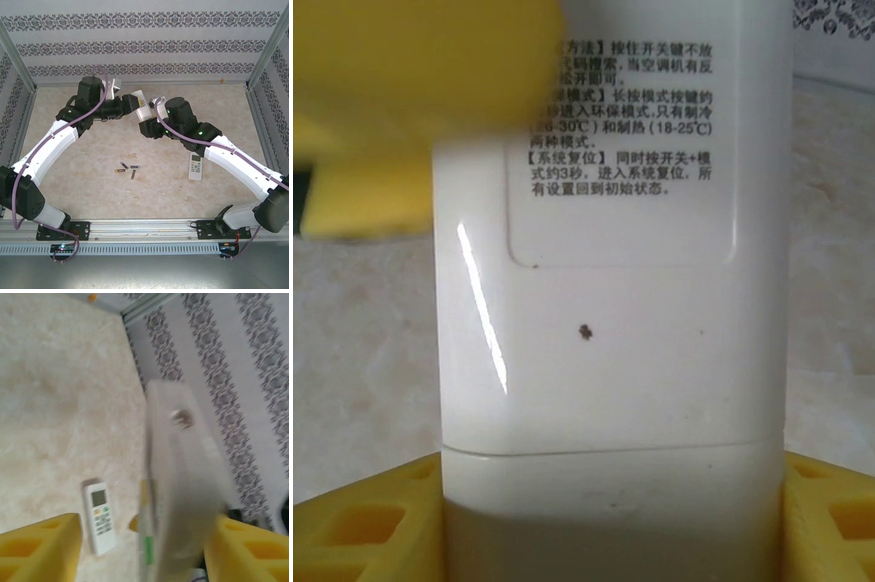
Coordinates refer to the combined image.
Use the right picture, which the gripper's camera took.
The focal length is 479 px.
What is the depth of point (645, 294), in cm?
6.8
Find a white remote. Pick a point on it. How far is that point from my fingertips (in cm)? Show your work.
Where the fingertips would meet: at (604, 476), depth ~ 9.3 cm
White remote: at (613, 341), depth ~ 6.8 cm
Forward = object depth - fingertip depth = 6.8 - 9.3 = -2.5 cm
Right of the fingertips ~ 0.1 cm
Down from the fingertips ~ -2.9 cm
Total distance = sqrt(forward**2 + right**2 + down**2) = sqrt((-2.5)**2 + 0.1**2 + (-2.9)**2) = 3.8 cm
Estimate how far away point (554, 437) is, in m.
0.068
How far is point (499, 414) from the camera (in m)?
0.068
